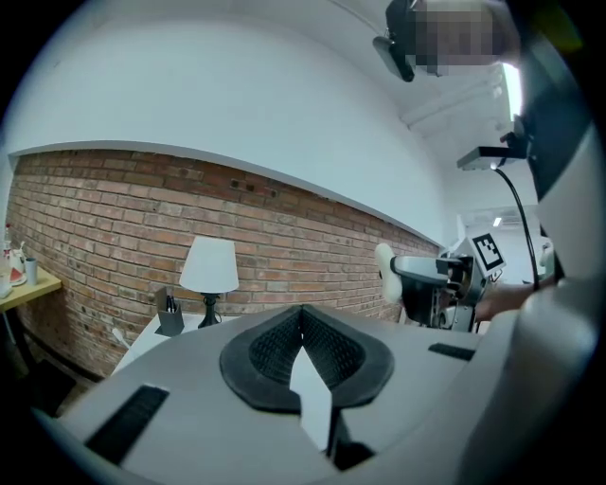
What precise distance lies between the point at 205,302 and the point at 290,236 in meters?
0.484

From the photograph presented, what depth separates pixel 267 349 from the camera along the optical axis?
0.228 ft

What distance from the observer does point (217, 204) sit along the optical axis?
567mm

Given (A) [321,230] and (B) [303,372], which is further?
(A) [321,230]

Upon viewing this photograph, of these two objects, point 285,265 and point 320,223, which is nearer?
point 285,265

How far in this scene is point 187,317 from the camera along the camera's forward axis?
1.527 ft

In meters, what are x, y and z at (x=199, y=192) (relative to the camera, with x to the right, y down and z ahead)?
(-0.455, -0.210, 0.527)

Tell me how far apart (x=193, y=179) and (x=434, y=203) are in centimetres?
264.4

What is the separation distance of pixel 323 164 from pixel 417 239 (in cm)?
166.9

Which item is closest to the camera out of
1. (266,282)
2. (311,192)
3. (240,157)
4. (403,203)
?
(240,157)

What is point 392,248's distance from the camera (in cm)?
122.4

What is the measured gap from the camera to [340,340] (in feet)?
0.224

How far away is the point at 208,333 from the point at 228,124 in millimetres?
692

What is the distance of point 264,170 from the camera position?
557 mm

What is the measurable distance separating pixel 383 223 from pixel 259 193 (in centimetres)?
103.2

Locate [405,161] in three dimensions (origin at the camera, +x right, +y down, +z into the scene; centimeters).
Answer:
(103.9, -80.7, 116.2)

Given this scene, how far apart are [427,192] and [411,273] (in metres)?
2.083

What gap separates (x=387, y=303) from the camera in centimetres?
122.3

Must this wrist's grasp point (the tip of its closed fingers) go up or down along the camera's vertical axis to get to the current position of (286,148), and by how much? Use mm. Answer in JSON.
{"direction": "up", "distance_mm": 464}

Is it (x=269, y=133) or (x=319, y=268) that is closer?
(x=269, y=133)

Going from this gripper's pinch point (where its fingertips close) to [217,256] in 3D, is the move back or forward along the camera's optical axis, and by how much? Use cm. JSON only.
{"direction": "forward", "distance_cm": 31.0}

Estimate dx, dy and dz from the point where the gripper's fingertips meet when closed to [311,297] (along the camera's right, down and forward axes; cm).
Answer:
(4.2, 28.1, 69.0)

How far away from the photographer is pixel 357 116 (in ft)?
2.672

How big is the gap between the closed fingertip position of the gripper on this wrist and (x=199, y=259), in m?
0.440

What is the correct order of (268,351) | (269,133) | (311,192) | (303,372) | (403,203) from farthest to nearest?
1. (403,203)
2. (311,192)
3. (269,133)
4. (303,372)
5. (268,351)

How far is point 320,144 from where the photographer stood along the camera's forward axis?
65.4cm

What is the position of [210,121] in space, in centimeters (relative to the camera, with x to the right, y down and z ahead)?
(-36.7, -47.3, 40.8)
